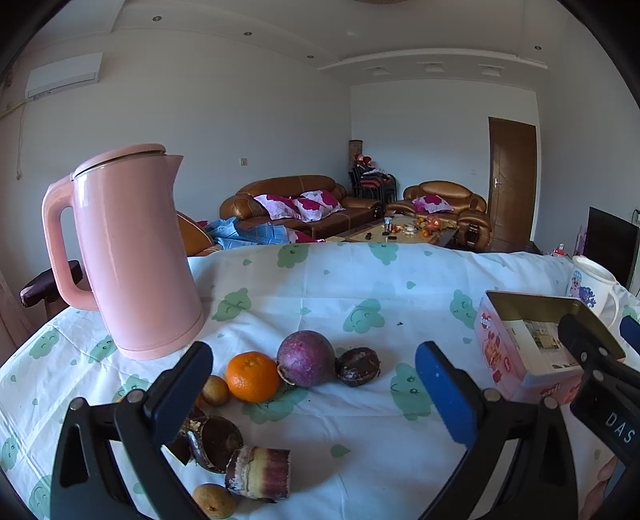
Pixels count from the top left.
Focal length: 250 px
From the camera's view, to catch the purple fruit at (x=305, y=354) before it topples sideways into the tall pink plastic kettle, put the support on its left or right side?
left

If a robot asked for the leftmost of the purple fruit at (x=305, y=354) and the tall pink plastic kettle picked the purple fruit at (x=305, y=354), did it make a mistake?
yes

